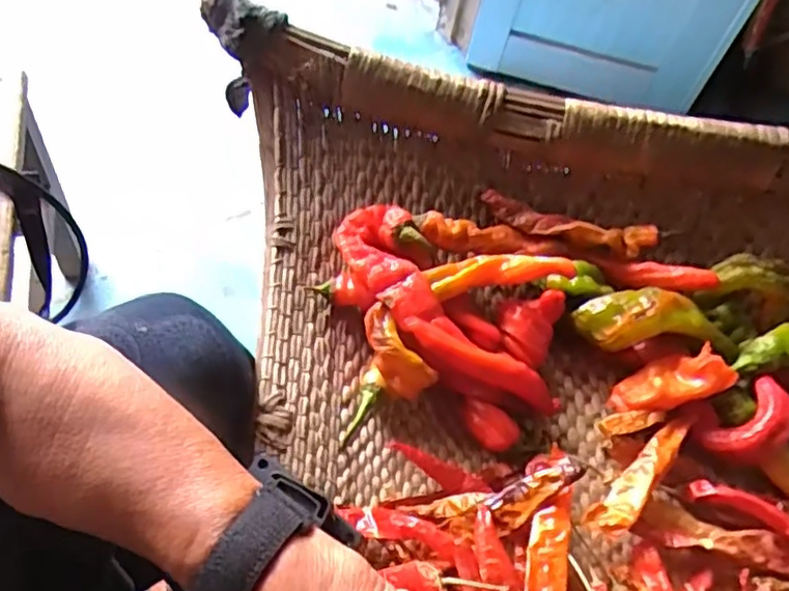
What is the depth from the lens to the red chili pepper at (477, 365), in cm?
40.3
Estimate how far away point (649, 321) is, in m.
0.409
